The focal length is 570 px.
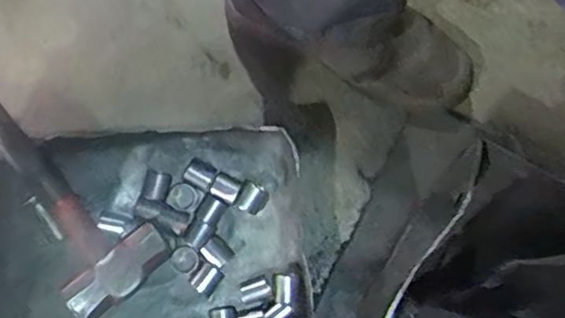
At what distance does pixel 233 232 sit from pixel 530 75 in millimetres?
351

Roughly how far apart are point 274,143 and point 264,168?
27mm

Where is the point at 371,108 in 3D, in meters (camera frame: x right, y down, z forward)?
(0.093, -0.053, 0.598)

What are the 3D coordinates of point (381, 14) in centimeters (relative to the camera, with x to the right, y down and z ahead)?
(8.6, -12.5, 49.9)

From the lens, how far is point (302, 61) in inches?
24.34

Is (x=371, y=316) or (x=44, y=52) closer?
(x=371, y=316)

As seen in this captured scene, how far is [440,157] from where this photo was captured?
0.561 metres

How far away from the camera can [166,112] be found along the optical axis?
0.617 metres

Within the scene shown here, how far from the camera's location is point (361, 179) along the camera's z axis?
583 millimetres

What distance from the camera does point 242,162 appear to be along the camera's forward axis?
568mm

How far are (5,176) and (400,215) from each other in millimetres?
390

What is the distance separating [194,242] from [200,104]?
157 millimetres

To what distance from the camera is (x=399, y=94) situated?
0.583 meters

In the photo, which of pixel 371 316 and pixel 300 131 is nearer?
pixel 371 316

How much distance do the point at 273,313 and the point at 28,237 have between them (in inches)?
9.66

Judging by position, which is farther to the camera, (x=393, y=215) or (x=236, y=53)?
(x=236, y=53)

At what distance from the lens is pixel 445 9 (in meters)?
0.640

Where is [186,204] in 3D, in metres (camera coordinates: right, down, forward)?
(-0.095, 0.045, 0.571)

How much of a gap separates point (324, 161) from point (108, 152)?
218mm

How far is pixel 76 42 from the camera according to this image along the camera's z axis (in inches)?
24.53

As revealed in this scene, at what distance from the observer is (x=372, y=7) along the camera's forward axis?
19.07 inches
